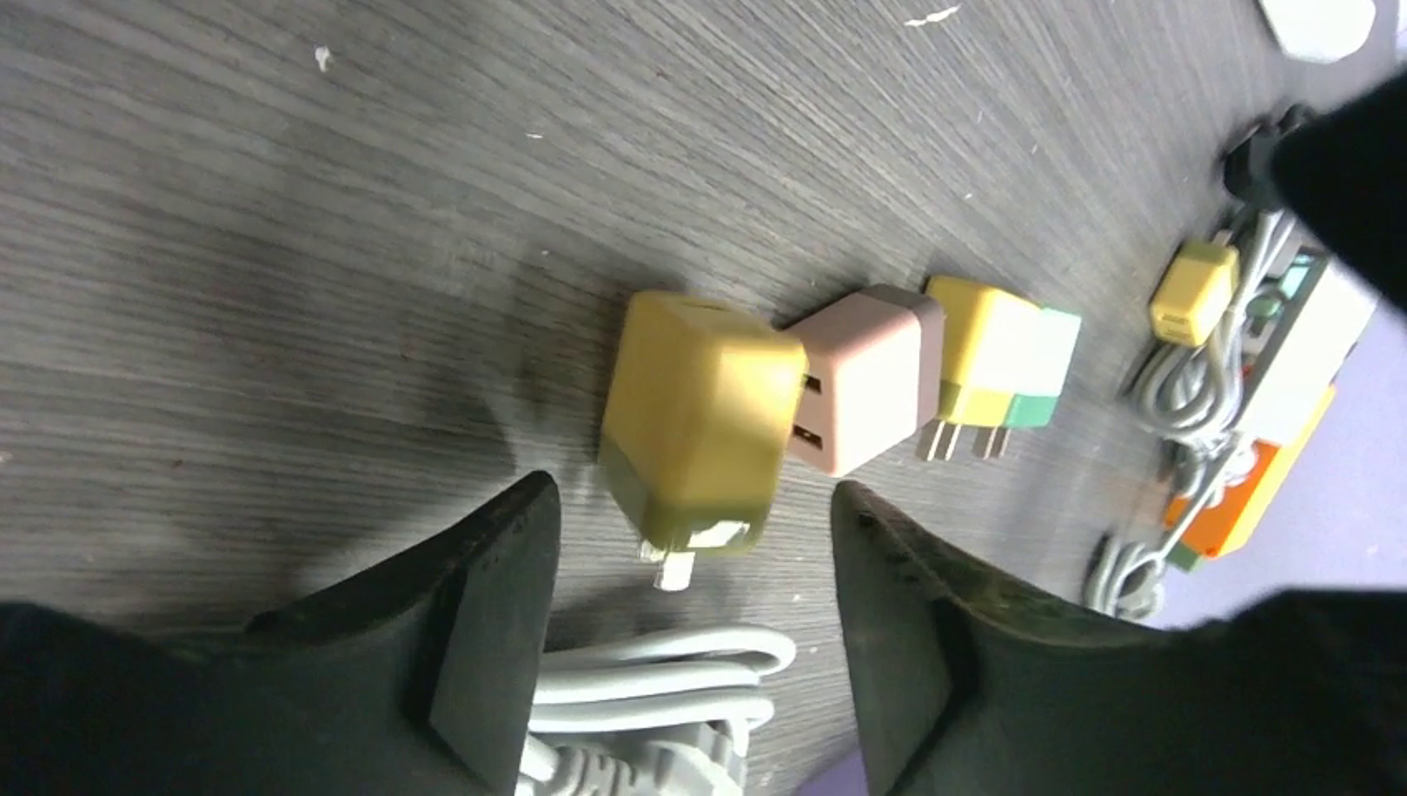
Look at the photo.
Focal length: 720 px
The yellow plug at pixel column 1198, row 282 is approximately 1.6 inches in width.
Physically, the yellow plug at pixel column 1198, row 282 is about 2.2 inches in length.
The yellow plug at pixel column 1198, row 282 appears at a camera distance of 15.0 inches.
